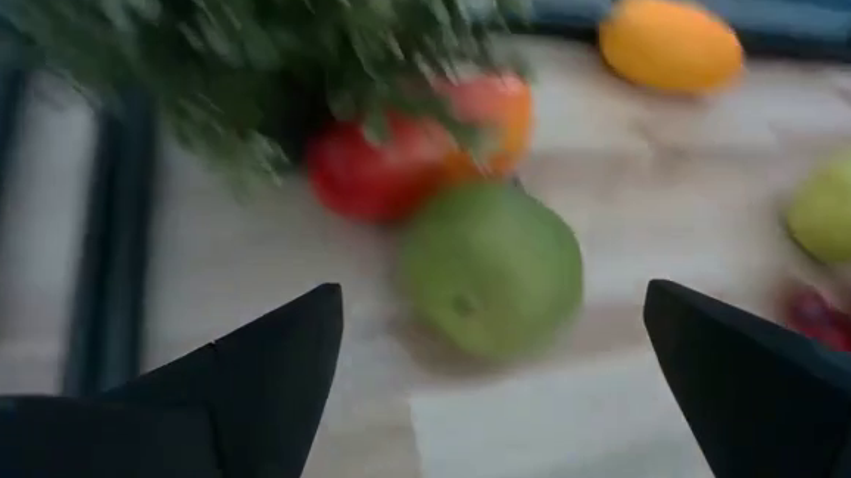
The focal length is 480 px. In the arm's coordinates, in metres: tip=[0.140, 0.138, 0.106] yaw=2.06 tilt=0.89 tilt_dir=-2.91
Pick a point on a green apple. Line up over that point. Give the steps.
Green apple: at (491, 265)
Going straight down, the gripper lands at: (392, 390)
Error right in the picture ≈ 0.025 m
Error up in the picture ≈ 0.038 m
Picture right, in the arm's axes = (cos(yaw), sin(yaw)) = (cos(2.06), sin(2.06)) = (-0.470, 0.883)
Picture up, in the arm's axes = (-sin(yaw), cos(yaw)) = (-0.883, -0.470)
Move = error right × picture right + error up × picture up = 0.025 × (-0.470, 0.883) + 0.038 × (-0.883, -0.470) = (-0.045, 0.004) m
Goal = tip + move = (0.140, 0.138) + (-0.045, 0.004) = (0.095, 0.142) m
Distance to move = √((-0.045)² + 0.004²) = 0.045 m
Lined up before moving (within 0.02 m)? 0.045 ≥ 0.02, so no
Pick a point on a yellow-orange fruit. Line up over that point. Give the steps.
Yellow-orange fruit: at (670, 46)
Going straight down, the gripper lands at: (392, 390)
Error right in the picture ≈ 0.166 m
Error up in the picture ≈ 0.221 m
Picture right, in the arm's axes = (cos(yaw), sin(yaw)) = (cos(2.06), sin(2.06)) = (-0.470, 0.883)
Picture up, in the arm's axes = (-sin(yaw), cos(yaw)) = (-0.883, -0.470)
Move = error right × picture right + error up × picture up = 0.166 × (-0.470, 0.883) + 0.221 × (-0.883, -0.470) = (-0.273, 0.043) m
Goal = tip + move = (0.140, 0.138) + (-0.273, 0.043) = (-0.133, 0.181) m
Distance to move = √((-0.273)² + 0.043²) = 0.276 m
Lined up before moving (within 0.02 m)? 0.276 ≥ 0.02, so no
